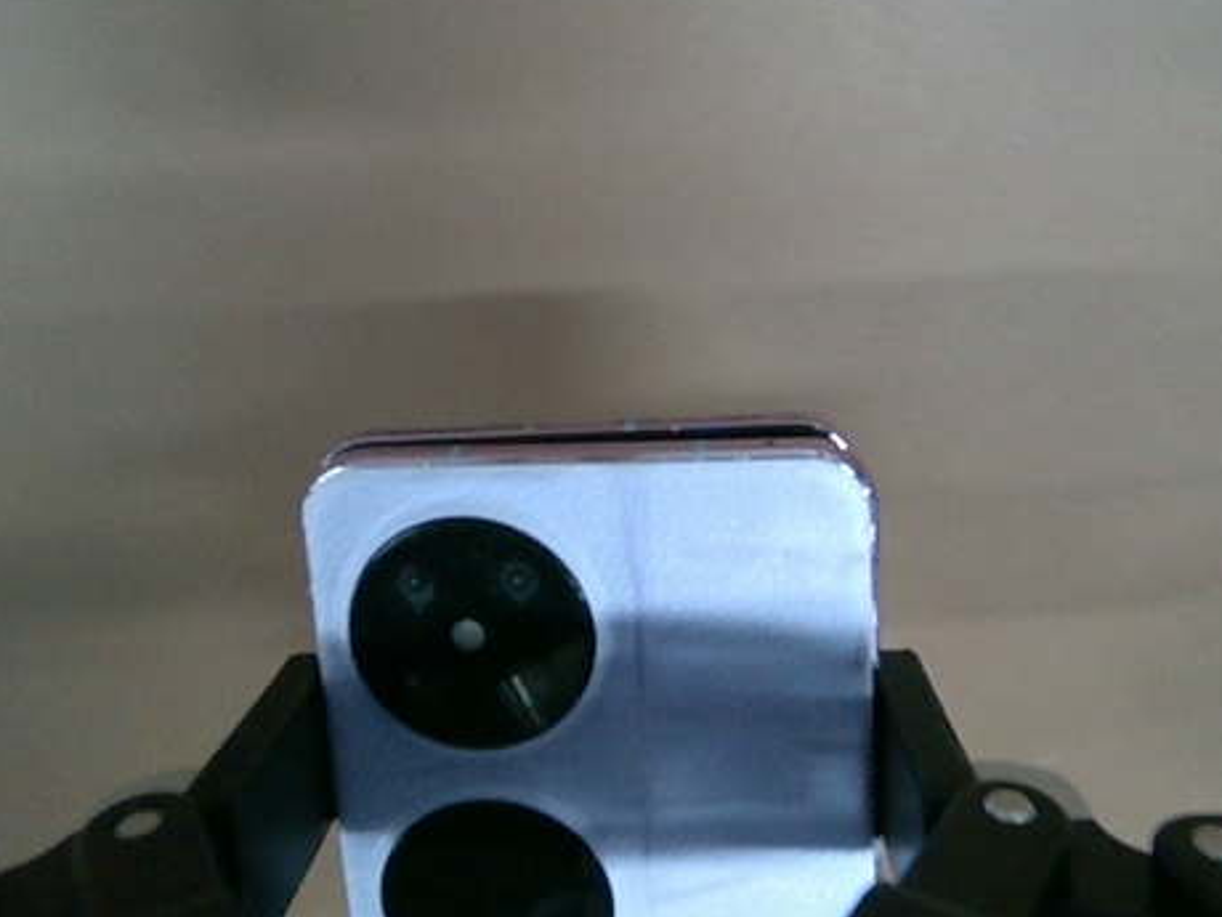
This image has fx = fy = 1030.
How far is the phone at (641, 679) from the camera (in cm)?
13.3
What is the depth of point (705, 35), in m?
0.204
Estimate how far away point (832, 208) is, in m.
0.218
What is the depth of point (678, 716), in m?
0.132
